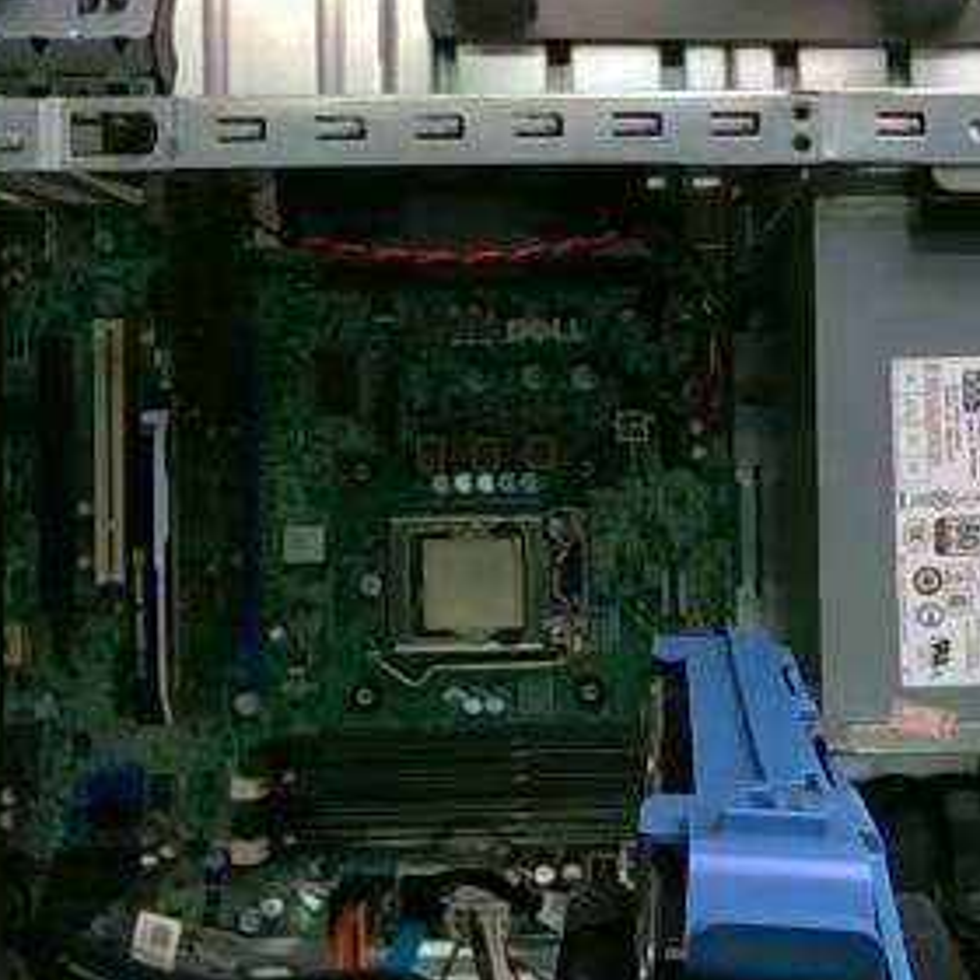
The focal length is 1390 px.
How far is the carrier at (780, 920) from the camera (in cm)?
12.9
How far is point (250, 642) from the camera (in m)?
0.451
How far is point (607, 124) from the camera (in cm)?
30.9
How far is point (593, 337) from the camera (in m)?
0.463
